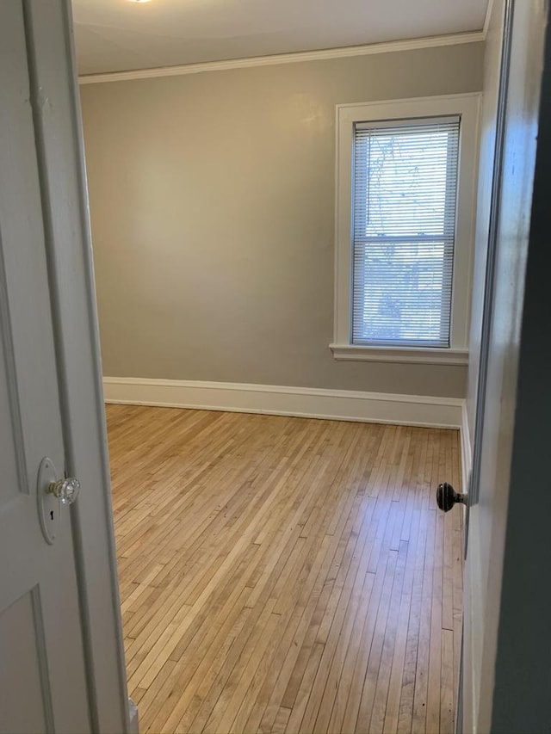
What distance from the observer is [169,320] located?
4707 mm

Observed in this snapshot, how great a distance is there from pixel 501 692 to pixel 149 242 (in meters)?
4.54

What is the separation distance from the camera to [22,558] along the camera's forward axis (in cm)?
101

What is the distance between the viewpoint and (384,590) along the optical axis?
2230mm

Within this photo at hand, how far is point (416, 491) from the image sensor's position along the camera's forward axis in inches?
124

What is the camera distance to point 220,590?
7.38 ft

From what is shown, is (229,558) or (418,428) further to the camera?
(418,428)

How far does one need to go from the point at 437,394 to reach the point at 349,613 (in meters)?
2.38

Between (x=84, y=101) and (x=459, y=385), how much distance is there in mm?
3800

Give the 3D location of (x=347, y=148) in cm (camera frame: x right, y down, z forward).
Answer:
(53, -161, 394)

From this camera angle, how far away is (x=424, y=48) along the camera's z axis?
12.1 ft

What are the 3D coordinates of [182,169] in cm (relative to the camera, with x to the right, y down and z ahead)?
(-76, -161, 436)

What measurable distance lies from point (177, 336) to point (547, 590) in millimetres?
4438

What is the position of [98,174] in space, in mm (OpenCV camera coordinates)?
(-1511, -1647, 4582)

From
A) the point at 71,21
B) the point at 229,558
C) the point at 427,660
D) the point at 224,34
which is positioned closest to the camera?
the point at 71,21

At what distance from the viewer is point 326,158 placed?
4.01 meters

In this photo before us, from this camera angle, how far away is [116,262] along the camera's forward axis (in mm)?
4738

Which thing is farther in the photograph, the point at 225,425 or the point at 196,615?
the point at 225,425

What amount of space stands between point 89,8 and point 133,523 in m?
2.92

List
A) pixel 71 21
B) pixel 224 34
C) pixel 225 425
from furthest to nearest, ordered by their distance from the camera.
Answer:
pixel 225 425
pixel 224 34
pixel 71 21

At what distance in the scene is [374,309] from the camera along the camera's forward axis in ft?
13.7

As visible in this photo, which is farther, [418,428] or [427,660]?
[418,428]

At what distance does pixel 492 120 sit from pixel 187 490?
2.48 m
